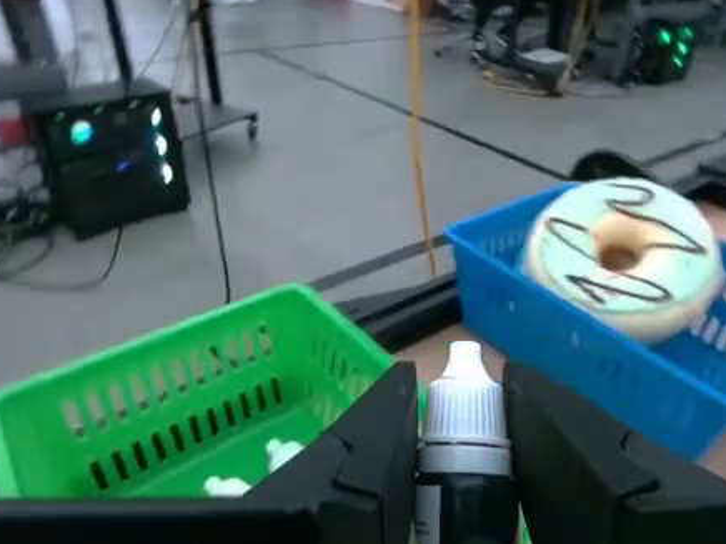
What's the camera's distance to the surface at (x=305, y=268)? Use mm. 1839 mm.
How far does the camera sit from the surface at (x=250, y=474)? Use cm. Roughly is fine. 21 cm.
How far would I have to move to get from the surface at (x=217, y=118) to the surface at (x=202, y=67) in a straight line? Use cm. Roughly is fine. 64 cm.
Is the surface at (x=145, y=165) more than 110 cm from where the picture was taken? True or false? True.
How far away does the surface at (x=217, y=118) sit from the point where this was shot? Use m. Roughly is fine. 2.79 m.
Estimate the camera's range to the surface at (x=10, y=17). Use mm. 1957 mm.
